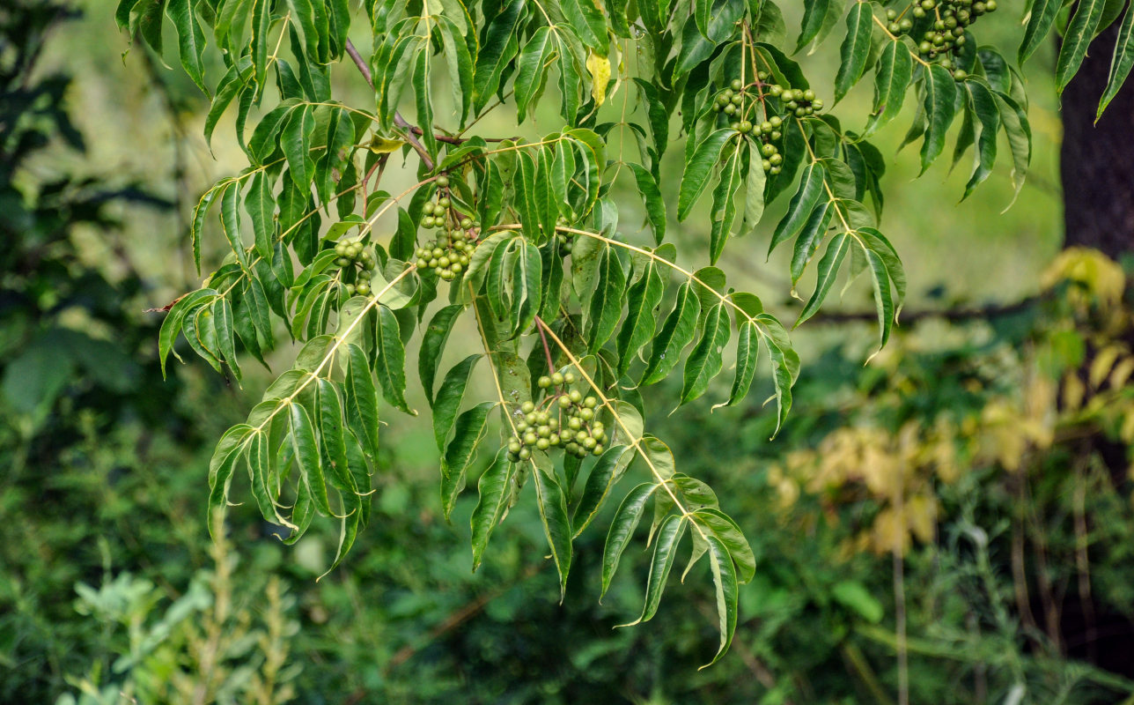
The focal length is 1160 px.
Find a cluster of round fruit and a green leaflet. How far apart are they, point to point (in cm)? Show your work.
Cluster of round fruit: pixel (557, 426), depth ~ 75.1 cm
Green leaflet: pixel (554, 520), depth ~ 74.3 cm
Difference across the image ~ 6.0 cm
Depth difference = 75.1 - 74.3 = 0.8 cm
Distance = sqrt(difference across the image**2 + depth difference**2) = sqrt(6.0**2 + 0.8**2) = 6.1 cm
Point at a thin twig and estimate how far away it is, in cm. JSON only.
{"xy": [396, 114], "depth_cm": 81.1}
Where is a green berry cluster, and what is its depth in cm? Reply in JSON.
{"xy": [449, 237], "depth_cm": 76.8}
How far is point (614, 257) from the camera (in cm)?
76.2
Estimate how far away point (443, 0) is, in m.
0.759
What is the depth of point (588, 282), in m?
0.776
